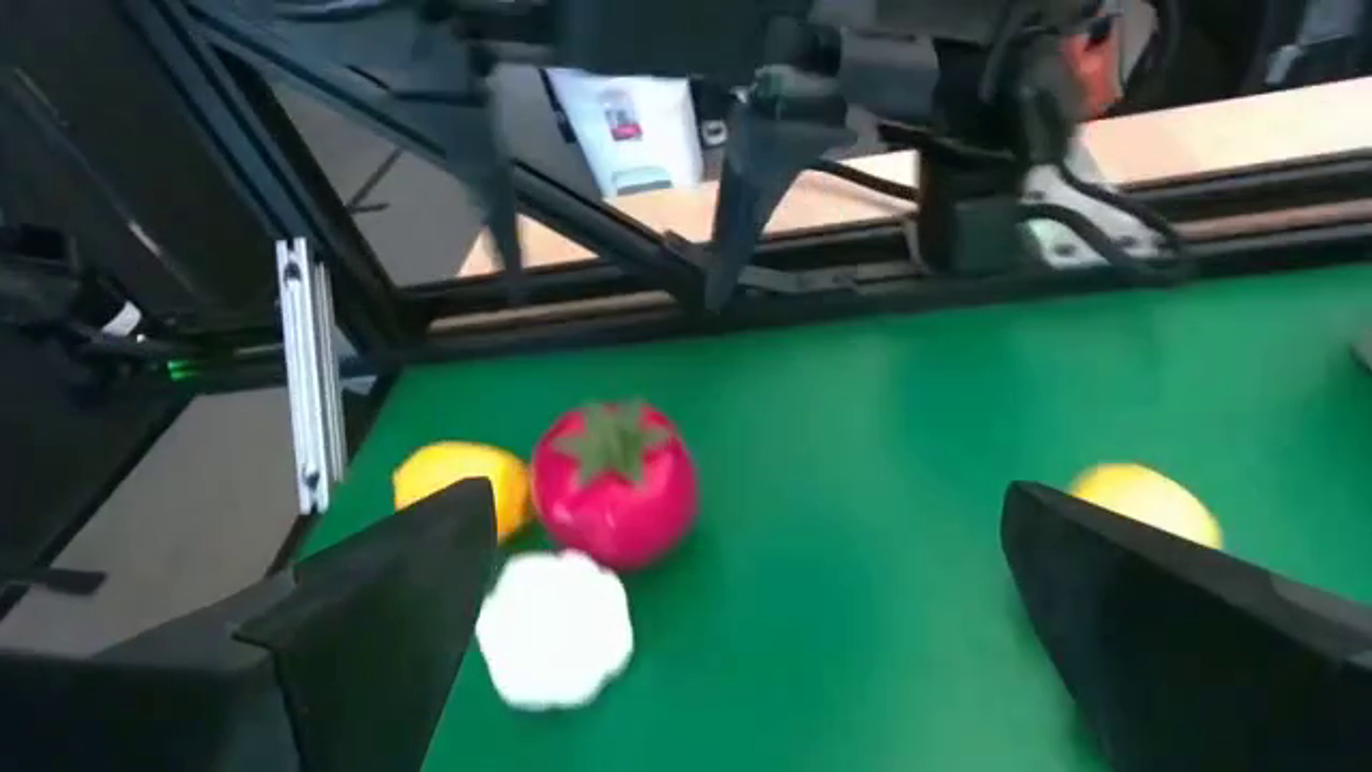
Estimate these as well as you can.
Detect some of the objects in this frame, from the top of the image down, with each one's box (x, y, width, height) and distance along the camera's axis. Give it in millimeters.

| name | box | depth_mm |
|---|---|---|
| red tomato | [532, 403, 167, 167] | 266 |
| yellow ball | [1072, 463, 150, 86] | 230 |

